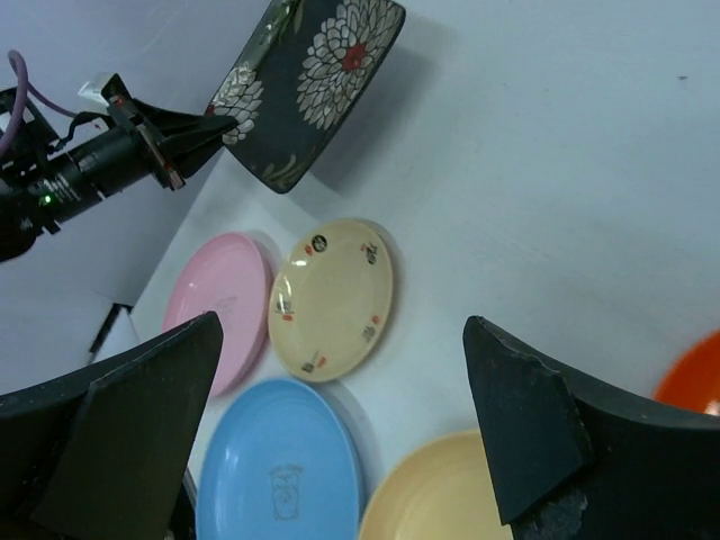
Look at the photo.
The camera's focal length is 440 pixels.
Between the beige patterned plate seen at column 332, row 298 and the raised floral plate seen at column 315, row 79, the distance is 20.9 cm.
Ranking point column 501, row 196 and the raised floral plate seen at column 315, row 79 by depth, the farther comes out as the raised floral plate seen at column 315, row 79.
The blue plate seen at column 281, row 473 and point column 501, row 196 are 30.1 cm apart.
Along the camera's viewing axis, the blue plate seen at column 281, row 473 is 39.1 cm out.
